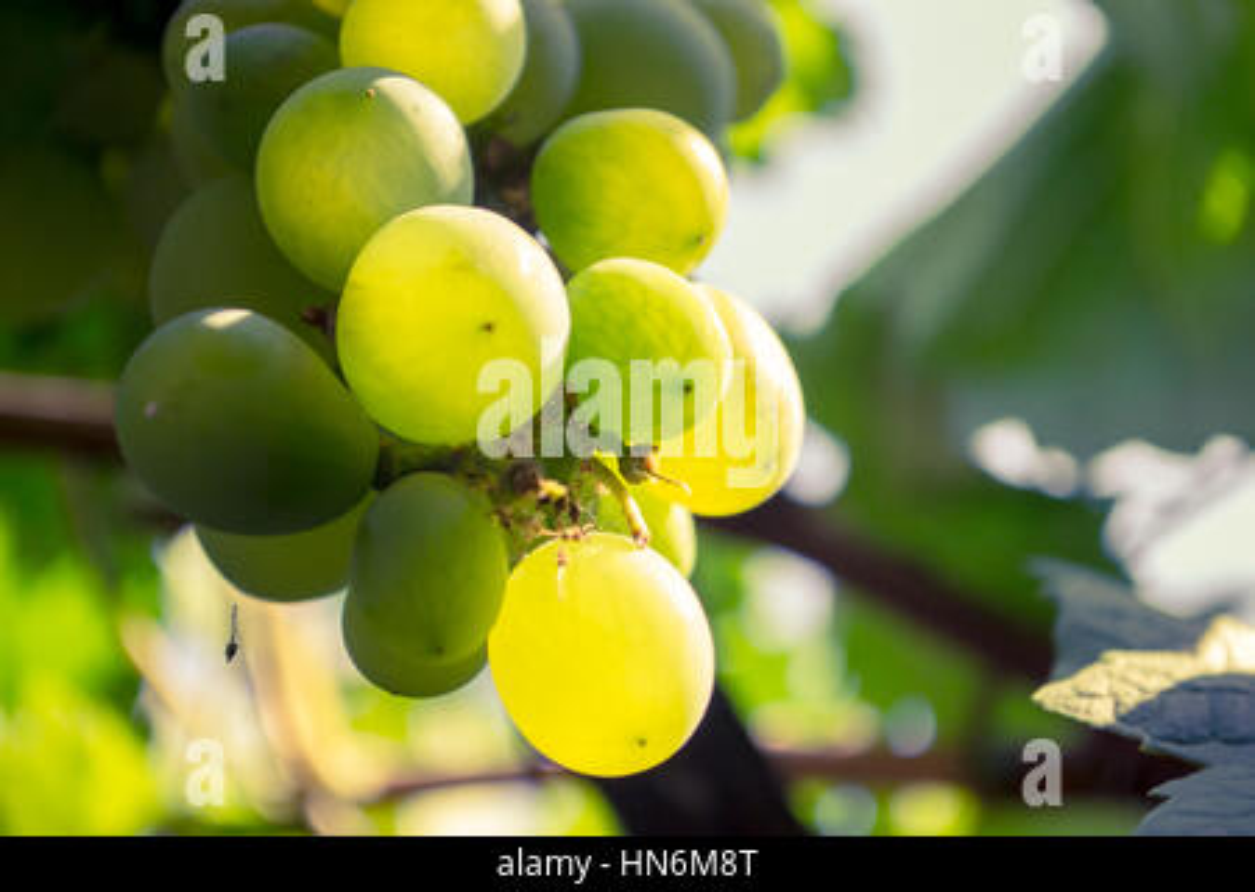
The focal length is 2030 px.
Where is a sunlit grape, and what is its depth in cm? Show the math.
Position in the image: (601, 656)
Endpoints: (561, 542), (642, 770)
Size in the image = sqrt((642 - 561)^2 + (770 - 542)^2) = 242 px
Actual size: about 1.8 cm
Distance = focal length * actual size / size in the image = 2030 * 1.8 / 242 = 15.1 cm
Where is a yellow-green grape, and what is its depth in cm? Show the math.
Position in the image: (244, 425)
Endpoints: (126, 366), (366, 489)
Size in the image = sqrt((366 - 126)^2 + (489 - 366)^2) = 270 px
Actual size: about 1.9 cm
Distance = focal length * actual size / size in the image = 2030 * 1.9 / 270 = 14.3 cm
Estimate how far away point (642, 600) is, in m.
0.146
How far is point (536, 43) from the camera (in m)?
0.170
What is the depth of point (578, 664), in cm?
14.7
